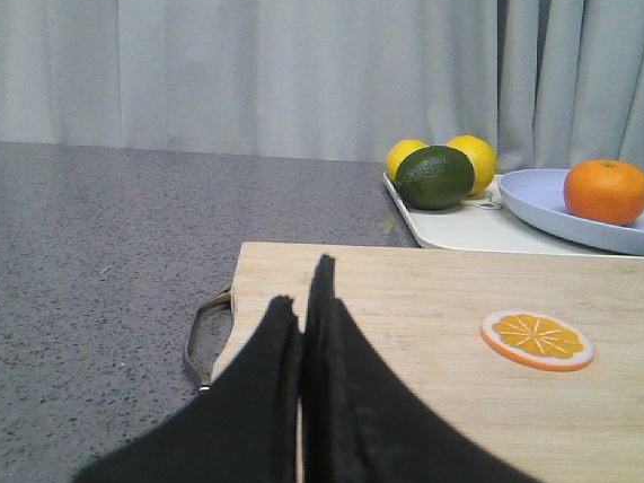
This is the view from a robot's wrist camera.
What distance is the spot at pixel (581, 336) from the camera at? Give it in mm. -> 314 mm
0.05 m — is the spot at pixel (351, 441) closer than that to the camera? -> No
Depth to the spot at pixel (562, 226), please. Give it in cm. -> 48.8 cm
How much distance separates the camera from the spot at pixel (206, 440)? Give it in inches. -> 2.5 in
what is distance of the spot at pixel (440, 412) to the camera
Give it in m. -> 0.249 m
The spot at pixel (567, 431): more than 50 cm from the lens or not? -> No
